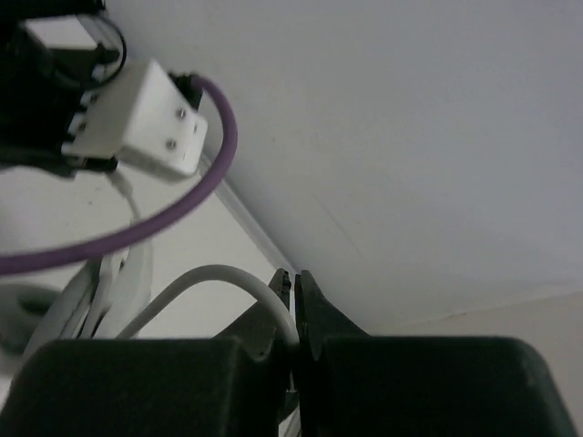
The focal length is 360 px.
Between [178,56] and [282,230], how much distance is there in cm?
40.2

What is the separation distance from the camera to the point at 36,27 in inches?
22.32

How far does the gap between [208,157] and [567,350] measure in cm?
72.1

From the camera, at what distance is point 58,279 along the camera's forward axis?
480 mm

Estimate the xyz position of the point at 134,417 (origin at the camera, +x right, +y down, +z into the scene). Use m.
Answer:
(-0.013, 0.016, 0.030)

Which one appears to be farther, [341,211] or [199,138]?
[341,211]

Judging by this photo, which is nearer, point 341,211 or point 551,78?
point 551,78

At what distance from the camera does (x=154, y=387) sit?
0.031m

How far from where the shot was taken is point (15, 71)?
0.571 ft

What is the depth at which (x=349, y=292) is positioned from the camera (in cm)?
82.7

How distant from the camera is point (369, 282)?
0.786 meters

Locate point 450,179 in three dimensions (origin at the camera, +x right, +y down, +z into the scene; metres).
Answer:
(0.257, -0.069, 0.594)

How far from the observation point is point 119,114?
18.4cm

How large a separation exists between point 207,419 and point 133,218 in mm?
583

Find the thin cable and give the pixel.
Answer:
[204,278]

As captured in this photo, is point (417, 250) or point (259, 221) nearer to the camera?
point (417, 250)

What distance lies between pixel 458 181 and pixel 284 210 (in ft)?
1.131

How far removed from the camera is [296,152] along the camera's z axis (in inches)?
26.65
